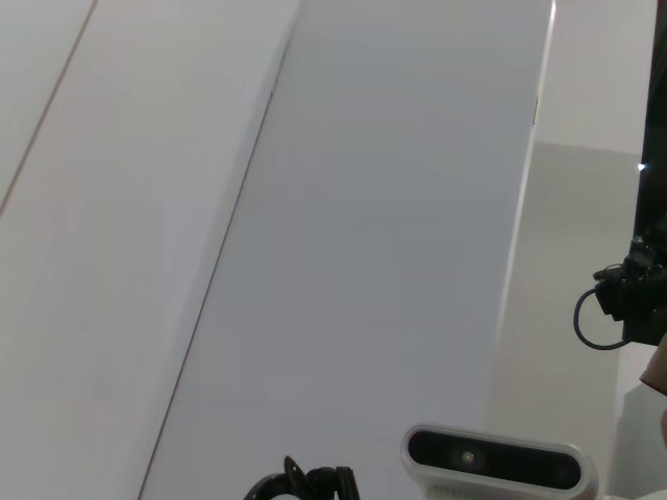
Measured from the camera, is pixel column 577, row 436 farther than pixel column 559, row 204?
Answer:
no
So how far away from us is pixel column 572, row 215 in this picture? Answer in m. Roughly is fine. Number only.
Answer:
1.8
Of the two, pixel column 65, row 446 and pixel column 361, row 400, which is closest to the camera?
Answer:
pixel column 65, row 446
